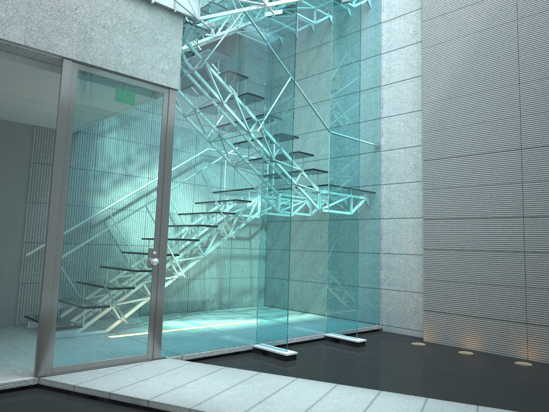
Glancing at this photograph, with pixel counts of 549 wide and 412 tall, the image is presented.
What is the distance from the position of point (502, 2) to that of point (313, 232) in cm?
289

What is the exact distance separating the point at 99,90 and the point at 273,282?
206 cm

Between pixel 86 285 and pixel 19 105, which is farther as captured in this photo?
pixel 19 105

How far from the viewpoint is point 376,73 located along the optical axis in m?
5.70

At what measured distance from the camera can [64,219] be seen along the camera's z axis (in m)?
3.10

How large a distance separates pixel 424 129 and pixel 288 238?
84.0 inches

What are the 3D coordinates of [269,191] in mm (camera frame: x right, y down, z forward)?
(-40, 15, 4223)

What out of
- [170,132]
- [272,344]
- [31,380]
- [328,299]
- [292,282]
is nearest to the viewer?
[31,380]

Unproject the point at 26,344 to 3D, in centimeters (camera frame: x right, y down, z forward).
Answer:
(-199, 125, 382)

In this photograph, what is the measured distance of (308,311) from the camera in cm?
462

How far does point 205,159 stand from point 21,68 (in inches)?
57.4

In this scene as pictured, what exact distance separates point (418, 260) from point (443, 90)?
1823 millimetres

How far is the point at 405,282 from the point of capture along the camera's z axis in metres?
5.26

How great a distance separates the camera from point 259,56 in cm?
440

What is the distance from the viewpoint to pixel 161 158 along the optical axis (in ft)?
11.9

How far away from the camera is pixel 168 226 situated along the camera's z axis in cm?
363

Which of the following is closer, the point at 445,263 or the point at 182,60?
the point at 182,60

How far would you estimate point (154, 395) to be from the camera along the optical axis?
265 centimetres

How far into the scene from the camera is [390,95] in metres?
5.67

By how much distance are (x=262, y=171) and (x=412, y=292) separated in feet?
7.34

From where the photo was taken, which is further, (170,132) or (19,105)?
(19,105)

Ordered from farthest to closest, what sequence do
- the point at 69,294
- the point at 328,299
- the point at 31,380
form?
the point at 328,299
the point at 69,294
the point at 31,380

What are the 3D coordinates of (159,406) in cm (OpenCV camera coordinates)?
(-61, 115, 253)
